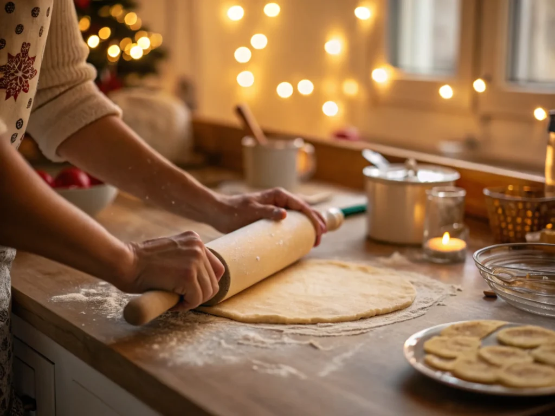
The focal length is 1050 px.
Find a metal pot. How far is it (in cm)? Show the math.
Location: (401, 199)
Edges: (371, 238), (429, 164)
Span in the image = √((429 − 371)² + (238 − 164)²) = 94 px
Physical span ≈ 14.7 cm
Depth = focal length × physical span / span in the image = 1050 × 14.7 / 94 = 164.2 cm
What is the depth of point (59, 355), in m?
1.374
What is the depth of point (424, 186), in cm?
163.5
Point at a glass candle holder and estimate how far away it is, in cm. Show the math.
Location: (445, 226)
Edges: (444, 262), (445, 186)
Span in the image = √((445 − 444)² + (262 − 186)²) = 76 px
Physical span ≈ 11.6 cm
Depth = focal length × physical span / span in the image = 1050 × 11.6 / 76 = 160.3 cm
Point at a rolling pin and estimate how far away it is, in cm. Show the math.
Location: (246, 258)
Edges: (124, 318), (363, 205)
Span in the image = √((363 − 124)² + (318 − 205)²) = 264 px
Physical span ≈ 36.1 cm
Depth = focal length × physical span / span in the image = 1050 × 36.1 / 264 = 143.6 cm
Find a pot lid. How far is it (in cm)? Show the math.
Location: (413, 174)
Edges: (363, 171), (459, 175)
Span in the image = √((459 − 363)² + (175 − 171)²) = 96 px
Physical span ≈ 15.5 cm
Depth = focal length × physical span / span in the image = 1050 × 15.5 / 96 = 169.5 cm
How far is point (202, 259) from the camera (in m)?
1.318
